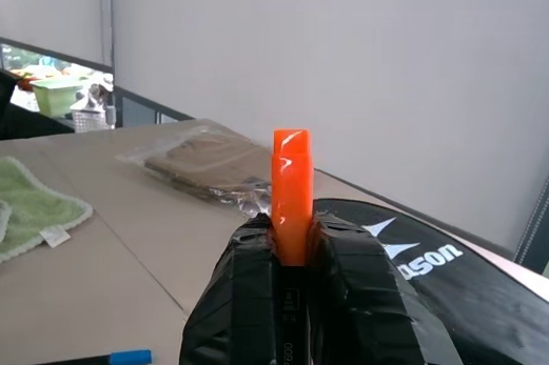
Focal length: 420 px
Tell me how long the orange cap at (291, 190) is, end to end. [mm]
32 mm

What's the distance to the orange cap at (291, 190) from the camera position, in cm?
9.3 cm

